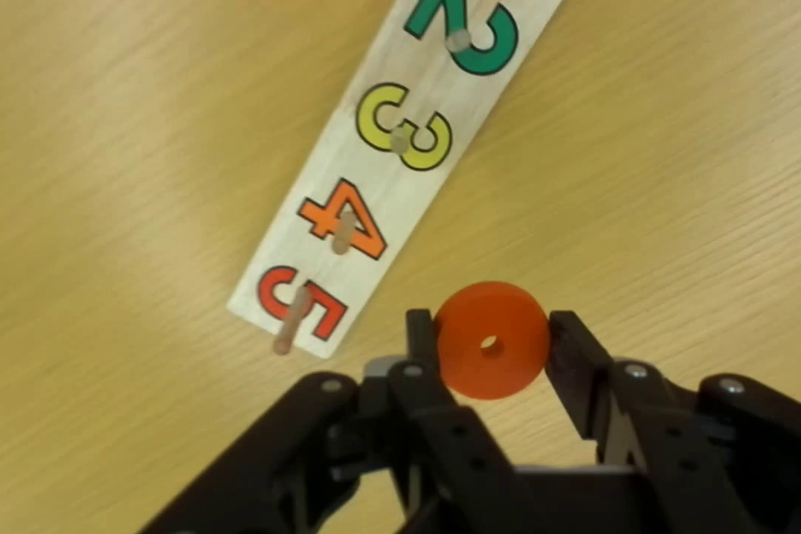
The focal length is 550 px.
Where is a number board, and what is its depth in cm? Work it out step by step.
Pixel: (380, 172)
Opposite edges: (331, 114), (443, 185)
Size in pixels = √((443 − 331)² + (185 − 114)²) = 133 px
Actual size ≈ 5.4 cm
Distance = focal length × actual size ÷ size in pixels = 550 × 5.4 ÷ 133 = 22.3 cm
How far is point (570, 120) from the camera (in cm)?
23.4
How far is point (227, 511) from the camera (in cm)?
8.4
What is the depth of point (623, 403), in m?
0.11
